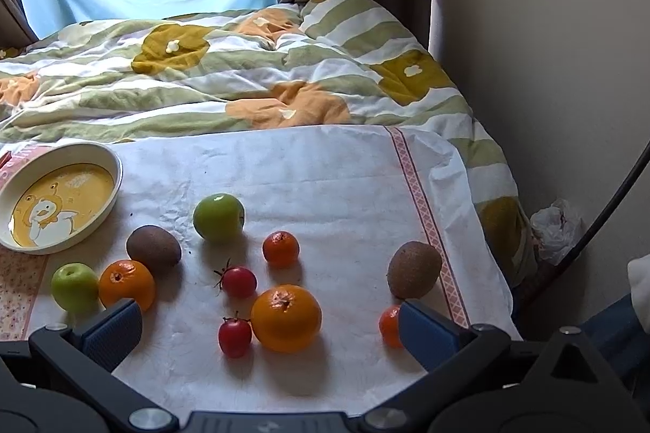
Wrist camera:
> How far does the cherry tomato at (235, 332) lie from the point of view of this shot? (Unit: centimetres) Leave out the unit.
34.6
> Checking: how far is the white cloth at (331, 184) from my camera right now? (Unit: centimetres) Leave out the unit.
49.6
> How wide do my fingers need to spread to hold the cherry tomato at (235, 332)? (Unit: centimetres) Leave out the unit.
3.0
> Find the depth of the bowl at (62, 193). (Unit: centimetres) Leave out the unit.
50.9
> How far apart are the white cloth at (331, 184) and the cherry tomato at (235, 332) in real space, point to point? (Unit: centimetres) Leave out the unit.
23.2
